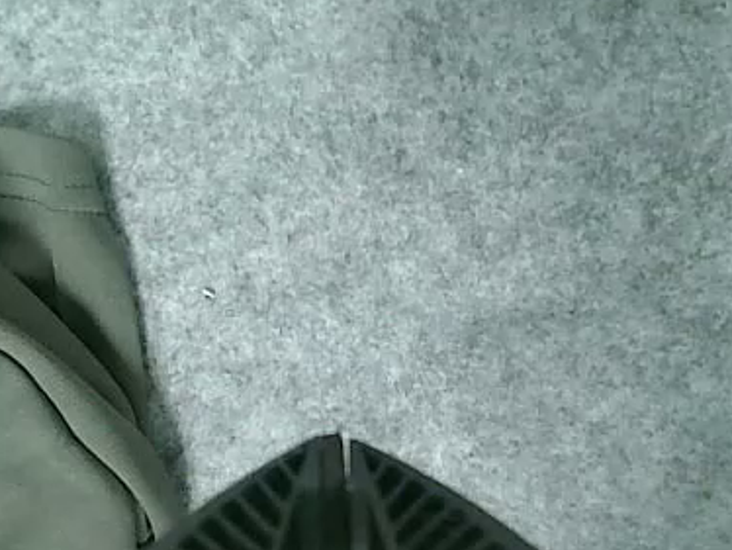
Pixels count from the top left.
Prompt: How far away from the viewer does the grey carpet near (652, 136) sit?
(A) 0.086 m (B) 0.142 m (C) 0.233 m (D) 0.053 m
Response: C

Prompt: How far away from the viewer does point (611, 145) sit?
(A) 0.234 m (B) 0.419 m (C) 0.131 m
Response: A

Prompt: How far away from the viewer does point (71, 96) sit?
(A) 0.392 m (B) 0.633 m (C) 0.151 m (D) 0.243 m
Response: D

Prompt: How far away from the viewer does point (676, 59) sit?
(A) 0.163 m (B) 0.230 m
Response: B

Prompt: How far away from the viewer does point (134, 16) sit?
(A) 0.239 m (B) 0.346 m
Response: A

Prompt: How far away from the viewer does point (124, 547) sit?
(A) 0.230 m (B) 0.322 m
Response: A

